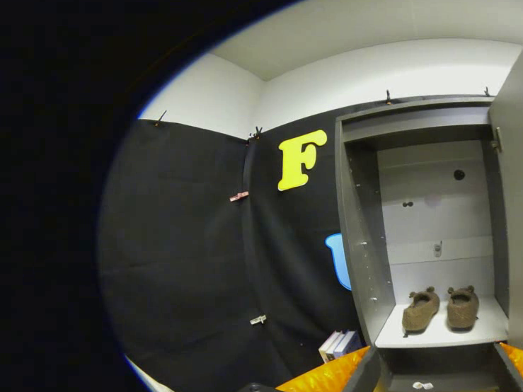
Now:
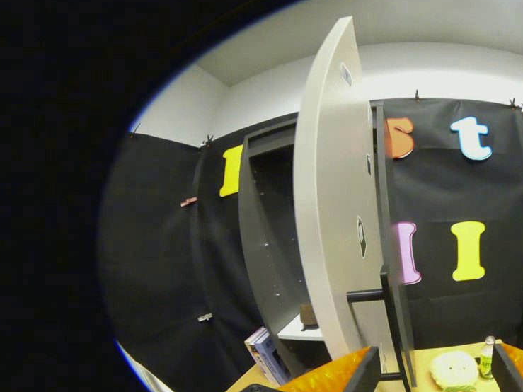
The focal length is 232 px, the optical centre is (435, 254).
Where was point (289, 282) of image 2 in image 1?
[382, 284]
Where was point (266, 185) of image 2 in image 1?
[360, 175]
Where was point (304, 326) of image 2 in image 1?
[406, 332]
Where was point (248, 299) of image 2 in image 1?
[315, 301]
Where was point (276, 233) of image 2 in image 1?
[370, 231]
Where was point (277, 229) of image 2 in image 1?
[370, 226]
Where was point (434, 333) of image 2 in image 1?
hidden
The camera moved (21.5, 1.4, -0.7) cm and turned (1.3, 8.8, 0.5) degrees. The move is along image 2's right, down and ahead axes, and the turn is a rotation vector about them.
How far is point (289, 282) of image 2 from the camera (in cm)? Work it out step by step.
Same point in image 1: (382, 284)
Lens distortion: too large to triangulate
Estimated depth ≈ 62.9 cm
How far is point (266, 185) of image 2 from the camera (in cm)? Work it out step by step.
Same point in image 1: (360, 175)
Lens distortion: too large to triangulate
Estimated depth ≈ 51.9 cm
